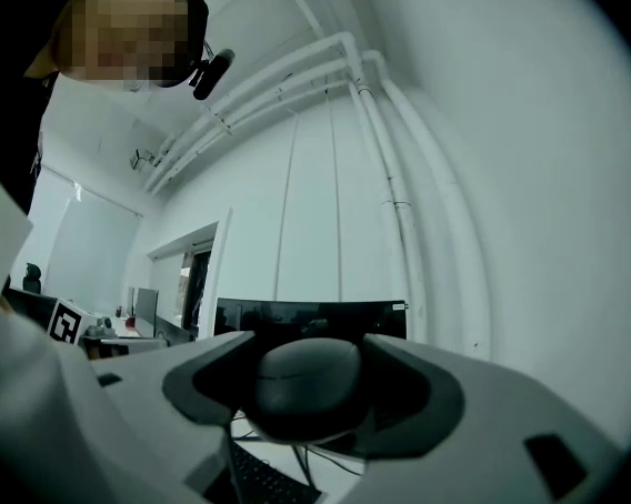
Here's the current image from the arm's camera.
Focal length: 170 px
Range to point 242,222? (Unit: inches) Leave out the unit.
39.5
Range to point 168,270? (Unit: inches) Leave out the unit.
67.4
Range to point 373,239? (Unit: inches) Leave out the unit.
24.5
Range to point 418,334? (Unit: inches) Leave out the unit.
15.9
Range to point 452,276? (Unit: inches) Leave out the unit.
17.5
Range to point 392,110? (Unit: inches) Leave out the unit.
31.0
